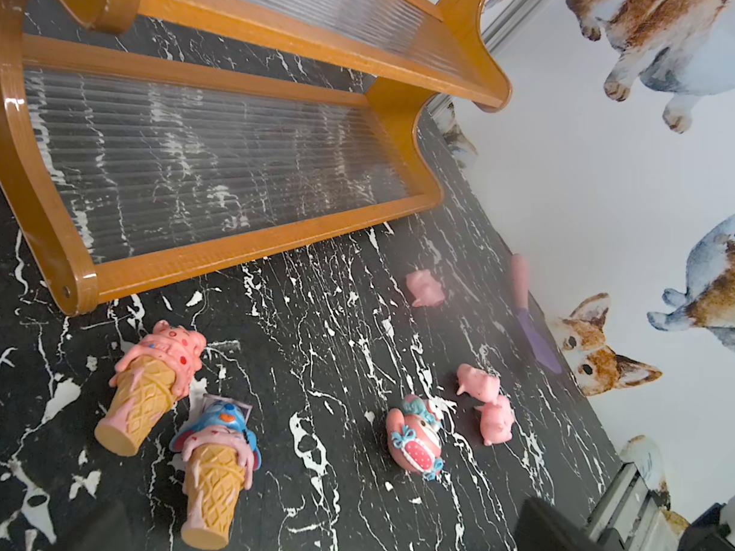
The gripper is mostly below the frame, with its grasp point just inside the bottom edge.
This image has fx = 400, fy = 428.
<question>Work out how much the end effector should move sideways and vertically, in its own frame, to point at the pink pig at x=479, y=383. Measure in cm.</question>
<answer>16.0 right, then 18.0 down</answer>
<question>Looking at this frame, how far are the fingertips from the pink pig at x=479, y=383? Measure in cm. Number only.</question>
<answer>36.2</answer>
